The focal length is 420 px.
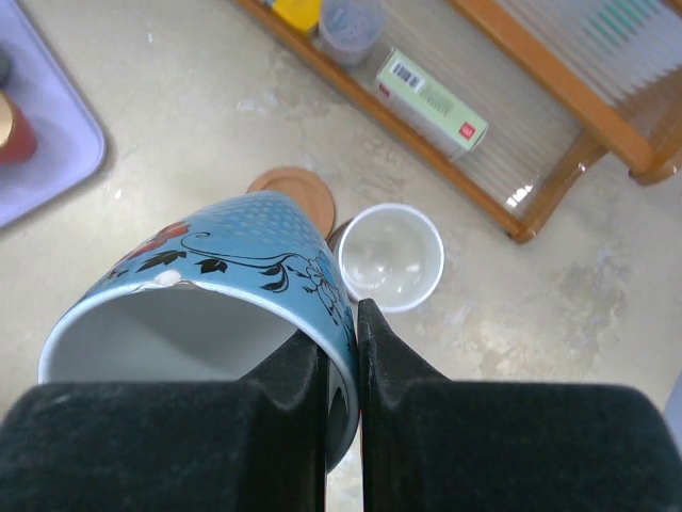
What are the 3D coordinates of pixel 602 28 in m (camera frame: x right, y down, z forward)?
(0.279, -0.255, 0.453)

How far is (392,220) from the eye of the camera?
0.349 metres

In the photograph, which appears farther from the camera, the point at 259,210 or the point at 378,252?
the point at 378,252

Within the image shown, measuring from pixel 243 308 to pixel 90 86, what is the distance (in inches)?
14.23

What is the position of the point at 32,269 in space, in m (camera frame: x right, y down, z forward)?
(-0.290, 0.007, 0.379)

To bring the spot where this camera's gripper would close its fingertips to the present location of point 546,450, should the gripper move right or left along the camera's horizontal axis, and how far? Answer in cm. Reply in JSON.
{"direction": "right", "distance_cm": 1.6}

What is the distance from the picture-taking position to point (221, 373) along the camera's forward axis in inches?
6.32

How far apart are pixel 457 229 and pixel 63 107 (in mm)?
403

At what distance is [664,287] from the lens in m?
0.482

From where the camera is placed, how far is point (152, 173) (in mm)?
400

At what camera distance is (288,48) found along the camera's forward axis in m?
0.427

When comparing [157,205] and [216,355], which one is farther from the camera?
[157,205]

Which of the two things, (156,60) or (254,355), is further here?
(156,60)

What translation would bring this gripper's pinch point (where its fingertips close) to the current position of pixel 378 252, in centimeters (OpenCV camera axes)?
(3.2, -2.5, 27.1)

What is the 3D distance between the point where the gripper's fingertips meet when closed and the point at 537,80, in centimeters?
24.8

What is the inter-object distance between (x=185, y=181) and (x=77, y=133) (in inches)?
4.21

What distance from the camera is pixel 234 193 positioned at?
411 millimetres

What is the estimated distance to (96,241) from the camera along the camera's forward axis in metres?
0.389

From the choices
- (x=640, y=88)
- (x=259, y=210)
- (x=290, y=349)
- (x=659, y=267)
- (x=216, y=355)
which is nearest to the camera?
(x=290, y=349)

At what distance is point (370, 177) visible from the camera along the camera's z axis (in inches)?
17.07

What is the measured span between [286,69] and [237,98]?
59mm

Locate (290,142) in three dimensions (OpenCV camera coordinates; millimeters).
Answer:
(-58, -120, 423)

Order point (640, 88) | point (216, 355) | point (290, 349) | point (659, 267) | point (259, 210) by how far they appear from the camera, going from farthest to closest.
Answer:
point (659, 267), point (640, 88), point (216, 355), point (259, 210), point (290, 349)

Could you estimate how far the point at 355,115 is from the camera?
43.4 centimetres

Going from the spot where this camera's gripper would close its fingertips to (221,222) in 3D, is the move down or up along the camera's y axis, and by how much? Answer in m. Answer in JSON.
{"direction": "up", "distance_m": 0.027}

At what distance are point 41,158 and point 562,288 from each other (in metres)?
0.542
